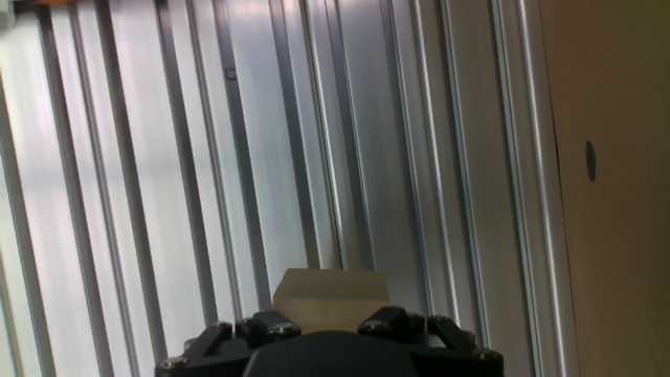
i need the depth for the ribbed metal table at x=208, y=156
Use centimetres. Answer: about 34.0 cm
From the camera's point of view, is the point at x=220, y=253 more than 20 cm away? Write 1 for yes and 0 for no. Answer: 1
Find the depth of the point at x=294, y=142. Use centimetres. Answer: about 34.5 cm
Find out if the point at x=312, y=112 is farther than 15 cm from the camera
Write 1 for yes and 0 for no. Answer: 1
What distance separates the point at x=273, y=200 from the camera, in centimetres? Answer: about 34.6 cm
